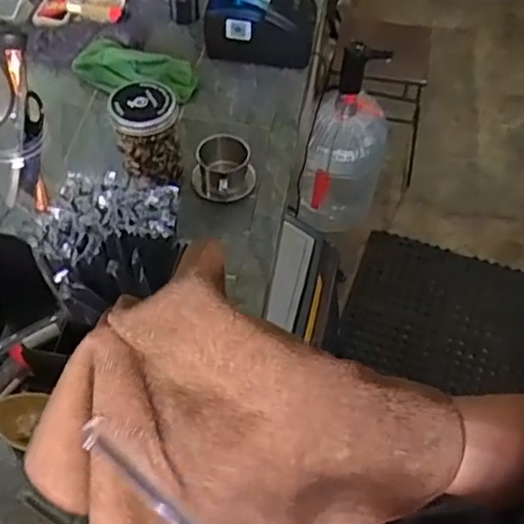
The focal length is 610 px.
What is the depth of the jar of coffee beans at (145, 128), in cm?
83.9
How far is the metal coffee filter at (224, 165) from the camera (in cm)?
87.2
